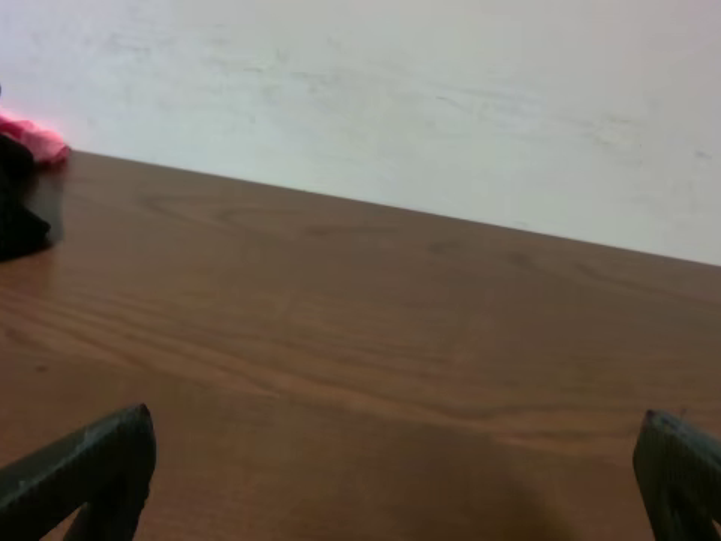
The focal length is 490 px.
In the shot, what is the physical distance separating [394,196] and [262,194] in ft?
0.541

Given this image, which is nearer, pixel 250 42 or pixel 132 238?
pixel 132 238

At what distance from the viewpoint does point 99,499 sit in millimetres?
86

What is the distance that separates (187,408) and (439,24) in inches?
17.51

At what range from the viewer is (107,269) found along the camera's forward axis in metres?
0.442

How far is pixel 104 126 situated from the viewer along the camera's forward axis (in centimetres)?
65.4

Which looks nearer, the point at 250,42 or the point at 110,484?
the point at 110,484

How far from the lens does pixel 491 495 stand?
0.279 m

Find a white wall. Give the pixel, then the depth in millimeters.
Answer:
(443,104), 551 millimeters

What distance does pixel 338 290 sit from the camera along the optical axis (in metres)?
0.449

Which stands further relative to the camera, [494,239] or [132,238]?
[494,239]

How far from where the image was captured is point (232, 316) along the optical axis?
40.2 centimetres

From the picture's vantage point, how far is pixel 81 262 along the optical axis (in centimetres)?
44.8

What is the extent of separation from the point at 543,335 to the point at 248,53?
0.448 metres

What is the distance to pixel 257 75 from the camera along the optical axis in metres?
0.579

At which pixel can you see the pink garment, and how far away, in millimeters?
[23,136], 631 millimeters

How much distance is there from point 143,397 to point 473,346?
24.5 cm

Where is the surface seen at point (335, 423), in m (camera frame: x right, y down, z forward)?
(-0.015, 0.098, 0.316)

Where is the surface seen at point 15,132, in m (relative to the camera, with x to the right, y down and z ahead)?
(-0.429, -0.172, 0.634)
